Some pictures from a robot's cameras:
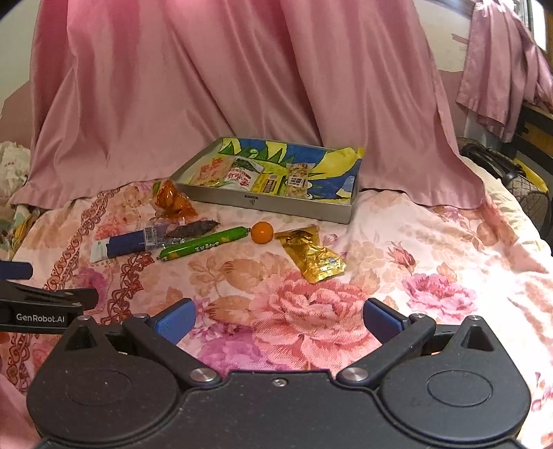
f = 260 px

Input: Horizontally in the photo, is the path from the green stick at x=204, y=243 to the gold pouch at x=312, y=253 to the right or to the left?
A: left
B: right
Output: B
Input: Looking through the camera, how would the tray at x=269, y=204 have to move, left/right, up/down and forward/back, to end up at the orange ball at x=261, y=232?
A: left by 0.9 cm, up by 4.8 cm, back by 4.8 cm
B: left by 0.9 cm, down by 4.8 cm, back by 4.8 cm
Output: B
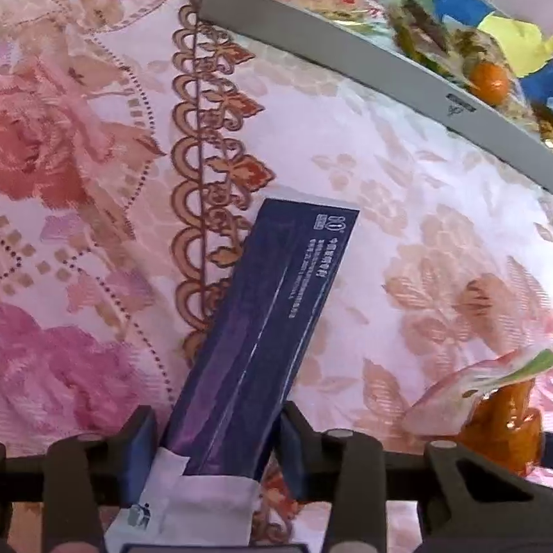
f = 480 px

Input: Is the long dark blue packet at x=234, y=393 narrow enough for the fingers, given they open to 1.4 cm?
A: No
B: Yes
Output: A
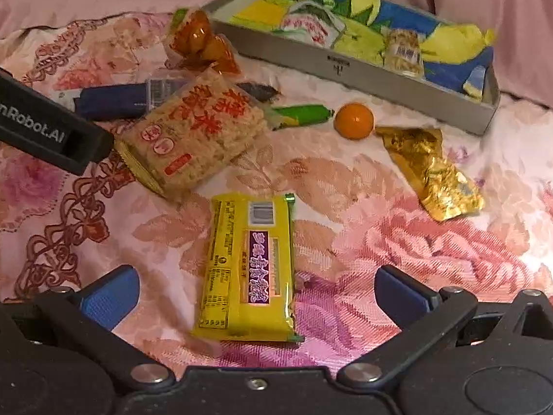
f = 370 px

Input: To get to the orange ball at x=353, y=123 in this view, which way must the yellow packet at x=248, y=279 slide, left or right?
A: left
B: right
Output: B
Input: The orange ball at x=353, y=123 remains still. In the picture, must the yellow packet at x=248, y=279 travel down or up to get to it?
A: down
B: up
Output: B
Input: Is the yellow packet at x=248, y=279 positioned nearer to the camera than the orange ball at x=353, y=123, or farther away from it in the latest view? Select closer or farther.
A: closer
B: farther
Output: A
